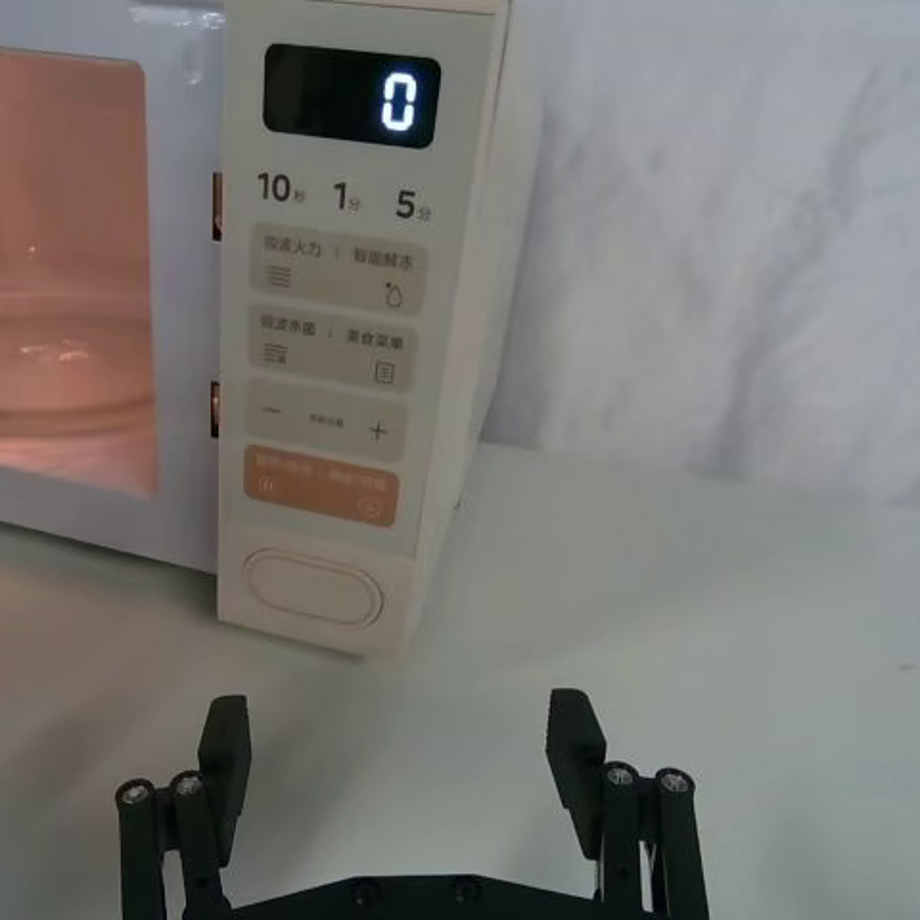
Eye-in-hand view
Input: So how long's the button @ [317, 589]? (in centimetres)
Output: 5.6 centimetres
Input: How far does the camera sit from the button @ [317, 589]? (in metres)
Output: 0.295 metres
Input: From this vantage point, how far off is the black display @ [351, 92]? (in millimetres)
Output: 217 millimetres
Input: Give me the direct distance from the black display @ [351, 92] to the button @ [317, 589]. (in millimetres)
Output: 175 millimetres
